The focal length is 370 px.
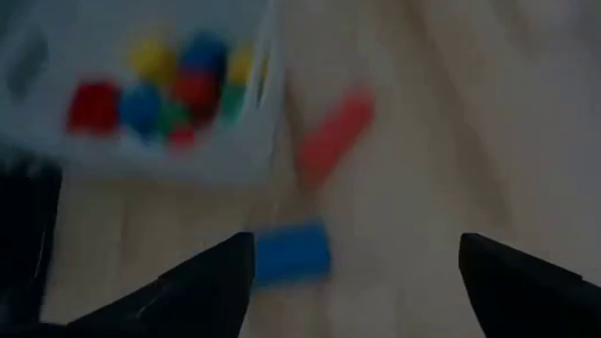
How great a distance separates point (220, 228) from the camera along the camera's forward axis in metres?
0.280

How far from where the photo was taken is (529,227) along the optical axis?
24.2 centimetres

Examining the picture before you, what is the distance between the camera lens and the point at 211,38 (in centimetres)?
33.2

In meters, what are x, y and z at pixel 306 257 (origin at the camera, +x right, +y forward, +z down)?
(0.004, 0.241, 0.058)

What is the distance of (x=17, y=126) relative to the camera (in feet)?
0.937

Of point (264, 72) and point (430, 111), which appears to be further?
point (430, 111)

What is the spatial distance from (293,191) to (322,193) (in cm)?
2.2

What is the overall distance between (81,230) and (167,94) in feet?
0.415

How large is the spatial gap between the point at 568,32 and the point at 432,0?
125 millimetres

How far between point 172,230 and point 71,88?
0.157 meters

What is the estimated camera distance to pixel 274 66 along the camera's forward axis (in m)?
0.291

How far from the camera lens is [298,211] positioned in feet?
0.908

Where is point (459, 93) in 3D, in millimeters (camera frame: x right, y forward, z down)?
(133, 305, -64)

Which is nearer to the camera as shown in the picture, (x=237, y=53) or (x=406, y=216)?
(x=406, y=216)

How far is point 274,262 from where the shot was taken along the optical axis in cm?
24.3

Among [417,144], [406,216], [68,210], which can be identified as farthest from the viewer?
[68,210]

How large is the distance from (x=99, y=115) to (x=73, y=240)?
0.101m

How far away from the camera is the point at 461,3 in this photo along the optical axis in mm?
355

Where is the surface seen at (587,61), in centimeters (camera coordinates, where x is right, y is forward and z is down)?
(24.3, 30.0, -9.1)

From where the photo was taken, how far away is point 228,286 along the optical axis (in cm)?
8.6

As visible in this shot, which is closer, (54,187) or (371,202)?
(371,202)

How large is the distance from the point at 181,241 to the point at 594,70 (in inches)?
14.17

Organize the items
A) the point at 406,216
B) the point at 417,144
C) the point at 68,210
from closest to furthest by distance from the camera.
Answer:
the point at 406,216 < the point at 417,144 < the point at 68,210
